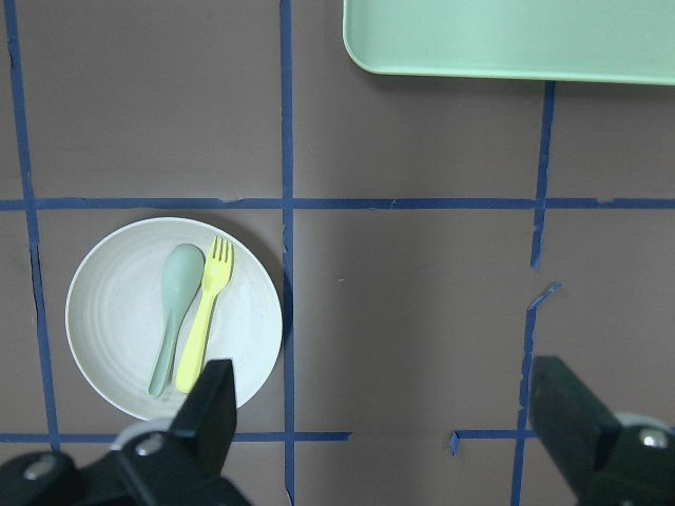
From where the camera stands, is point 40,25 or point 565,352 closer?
point 40,25

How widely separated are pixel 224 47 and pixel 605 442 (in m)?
0.424

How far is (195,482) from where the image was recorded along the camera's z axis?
82mm

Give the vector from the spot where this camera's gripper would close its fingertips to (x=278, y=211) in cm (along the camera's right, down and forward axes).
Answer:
(-7.4, -7.6, 30.0)

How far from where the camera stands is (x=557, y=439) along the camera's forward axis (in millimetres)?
126

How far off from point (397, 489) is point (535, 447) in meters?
0.150

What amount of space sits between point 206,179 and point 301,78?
0.411 ft

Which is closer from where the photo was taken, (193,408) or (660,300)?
(193,408)

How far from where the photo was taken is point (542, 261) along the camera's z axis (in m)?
0.474

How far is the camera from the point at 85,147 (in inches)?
17.44

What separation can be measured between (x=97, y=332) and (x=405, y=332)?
11.73 inches

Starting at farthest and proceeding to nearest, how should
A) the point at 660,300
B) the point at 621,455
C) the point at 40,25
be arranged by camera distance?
1. the point at 660,300
2. the point at 40,25
3. the point at 621,455

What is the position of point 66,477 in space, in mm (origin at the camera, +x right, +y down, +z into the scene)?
(-53, 43, 93)

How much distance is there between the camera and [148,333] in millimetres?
477

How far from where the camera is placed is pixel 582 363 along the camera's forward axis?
494mm

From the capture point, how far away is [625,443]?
0.329ft

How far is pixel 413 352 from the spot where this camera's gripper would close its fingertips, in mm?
338

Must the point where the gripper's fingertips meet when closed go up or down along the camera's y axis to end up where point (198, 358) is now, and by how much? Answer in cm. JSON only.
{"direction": "down", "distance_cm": 6.4}

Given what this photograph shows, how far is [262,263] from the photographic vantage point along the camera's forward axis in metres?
0.470

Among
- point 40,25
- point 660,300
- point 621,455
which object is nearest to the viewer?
point 621,455

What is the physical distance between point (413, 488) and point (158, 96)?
1.507 feet

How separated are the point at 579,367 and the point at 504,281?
0.396 feet

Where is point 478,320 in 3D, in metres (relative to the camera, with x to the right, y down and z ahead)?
(0.129, 0.069, 0.483)

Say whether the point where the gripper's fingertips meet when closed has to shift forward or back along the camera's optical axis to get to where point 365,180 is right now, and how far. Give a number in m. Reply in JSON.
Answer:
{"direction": "forward", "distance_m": 0.296}

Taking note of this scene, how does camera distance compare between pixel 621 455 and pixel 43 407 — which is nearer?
pixel 621 455

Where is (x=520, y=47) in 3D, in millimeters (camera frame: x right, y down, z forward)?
(154, -180, 435)

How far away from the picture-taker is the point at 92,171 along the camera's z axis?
44.7cm
